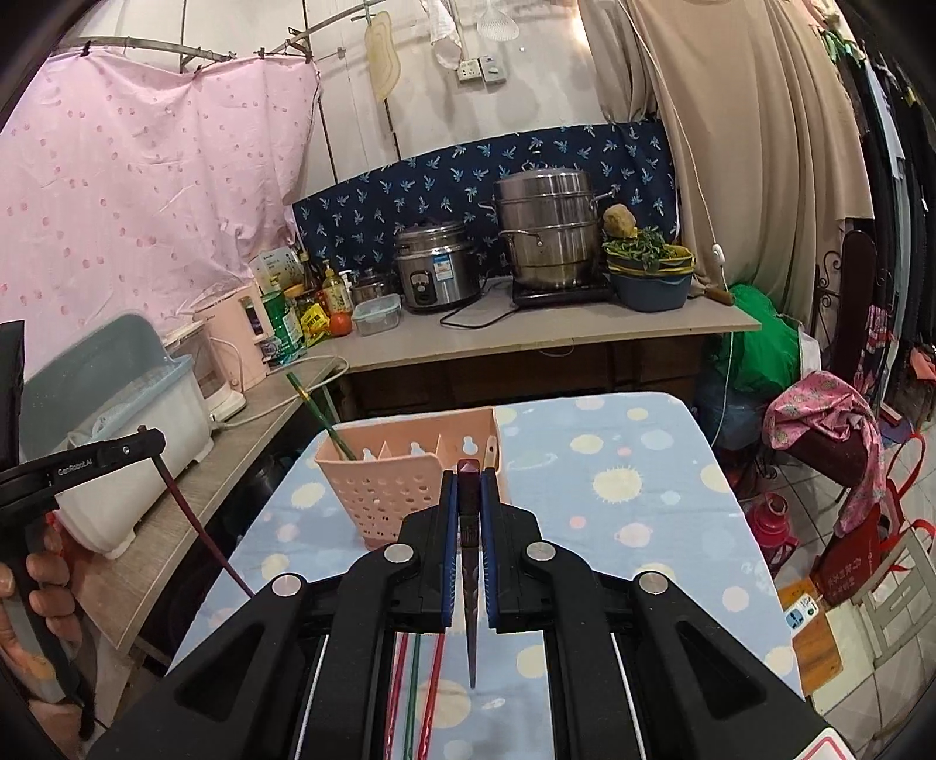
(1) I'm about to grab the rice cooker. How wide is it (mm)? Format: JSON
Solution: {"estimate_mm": 241}
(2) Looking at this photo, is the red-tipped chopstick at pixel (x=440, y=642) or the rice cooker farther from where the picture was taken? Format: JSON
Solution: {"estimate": "rice cooker"}
